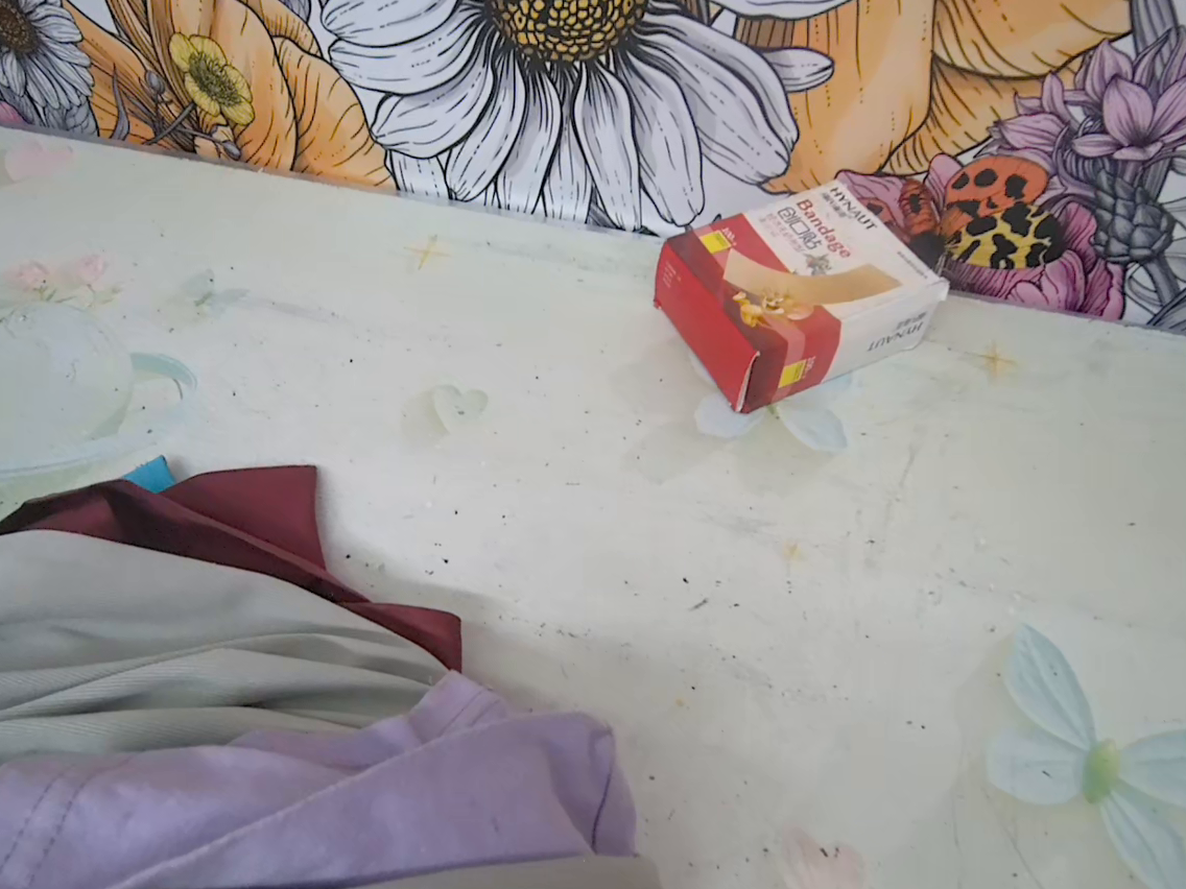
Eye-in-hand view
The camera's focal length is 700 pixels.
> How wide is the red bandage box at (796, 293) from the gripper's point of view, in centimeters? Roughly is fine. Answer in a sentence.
For the red bandage box at (796, 293), the width is 14 centimeters.
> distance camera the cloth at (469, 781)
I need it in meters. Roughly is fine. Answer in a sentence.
The cloth at (469, 781) sits 0.19 meters from the camera.
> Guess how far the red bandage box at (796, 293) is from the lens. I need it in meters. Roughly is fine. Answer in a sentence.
The red bandage box at (796, 293) has a depth from the camera of 0.40 meters.
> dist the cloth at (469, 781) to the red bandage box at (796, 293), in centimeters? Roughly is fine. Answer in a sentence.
The Euclidean distance from the cloth at (469, 781) to the red bandage box at (796, 293) measures 33 centimeters.
